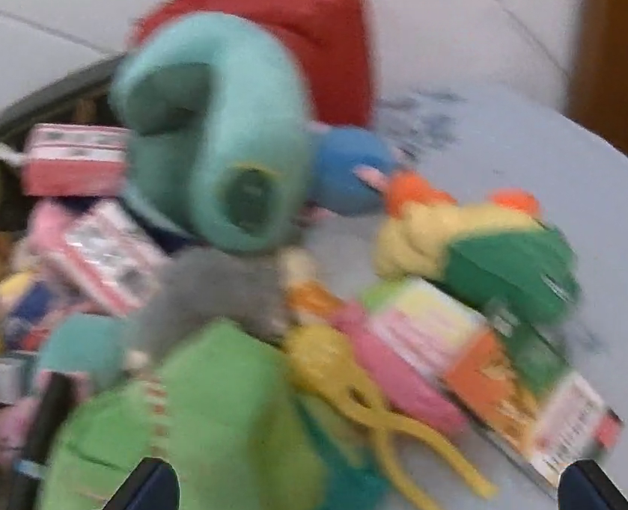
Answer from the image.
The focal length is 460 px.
| estimated depth of the surface at (283, 199) | 0.375 m |
| range the surface at (553, 489) to the surface at (59, 471) | 0.336 m |
| the surface at (7, 311) to the surface at (59, 471) depth separation | 0.146 m |
